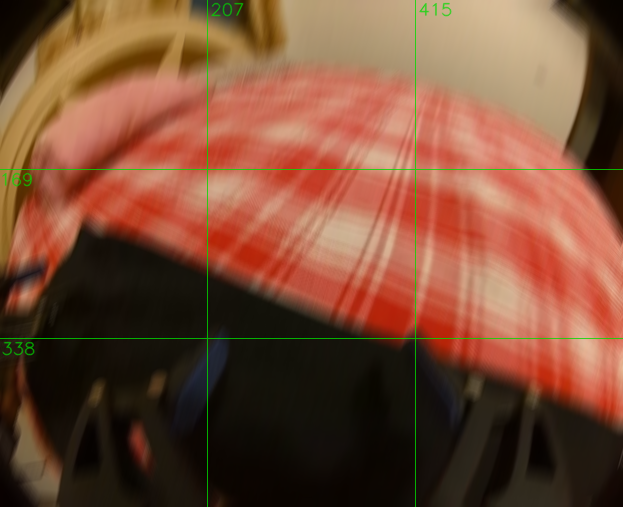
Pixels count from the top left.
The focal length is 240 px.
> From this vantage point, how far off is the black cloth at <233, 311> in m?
Approx. 0.166 m.
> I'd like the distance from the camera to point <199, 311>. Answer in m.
Approx. 0.165 m.
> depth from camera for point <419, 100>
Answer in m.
Approx. 0.553 m.
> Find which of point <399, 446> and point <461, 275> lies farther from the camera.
Point <461, 275>.
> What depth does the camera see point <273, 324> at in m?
Approx. 0.162 m.
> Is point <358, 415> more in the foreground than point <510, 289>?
Yes.
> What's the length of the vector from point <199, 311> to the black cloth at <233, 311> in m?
Approx. 0.028 m.
